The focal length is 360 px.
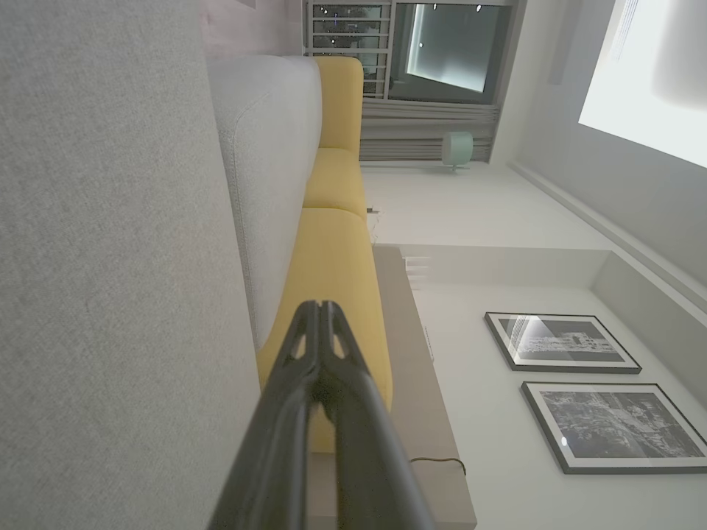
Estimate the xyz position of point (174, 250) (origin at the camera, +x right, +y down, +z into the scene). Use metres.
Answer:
(-0.137, -0.011, 0.261)

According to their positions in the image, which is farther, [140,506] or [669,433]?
[669,433]

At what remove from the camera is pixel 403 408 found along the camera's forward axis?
1.16m

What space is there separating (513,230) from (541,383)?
1081mm

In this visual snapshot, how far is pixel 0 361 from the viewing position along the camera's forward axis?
0.12m

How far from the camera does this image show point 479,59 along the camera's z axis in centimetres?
338.2

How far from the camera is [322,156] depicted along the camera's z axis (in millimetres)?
2380

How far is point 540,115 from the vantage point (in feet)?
10.57

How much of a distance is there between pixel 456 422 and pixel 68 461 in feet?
4.96

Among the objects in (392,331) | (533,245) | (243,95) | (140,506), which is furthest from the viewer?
(533,245)

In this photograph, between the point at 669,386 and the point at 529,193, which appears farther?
the point at 529,193

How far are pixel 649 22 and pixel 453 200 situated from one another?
57.48 inches

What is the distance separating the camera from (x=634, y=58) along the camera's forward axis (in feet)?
6.98

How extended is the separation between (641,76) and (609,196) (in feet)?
2.46

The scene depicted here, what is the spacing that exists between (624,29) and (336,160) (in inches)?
74.59

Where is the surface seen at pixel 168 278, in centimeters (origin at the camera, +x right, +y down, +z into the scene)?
(-13.7, 1.0, 25.2)

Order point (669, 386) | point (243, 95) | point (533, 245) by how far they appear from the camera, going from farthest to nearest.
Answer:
point (533, 245) → point (669, 386) → point (243, 95)

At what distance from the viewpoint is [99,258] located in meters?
0.18

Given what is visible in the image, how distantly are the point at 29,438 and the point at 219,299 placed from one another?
9.15 inches

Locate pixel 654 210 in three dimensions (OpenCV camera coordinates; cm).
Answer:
(175.7, -31.9, 221.1)

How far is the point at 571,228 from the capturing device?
97.51 inches

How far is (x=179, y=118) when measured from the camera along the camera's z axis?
0.885 ft

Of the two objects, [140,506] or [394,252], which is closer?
[140,506]
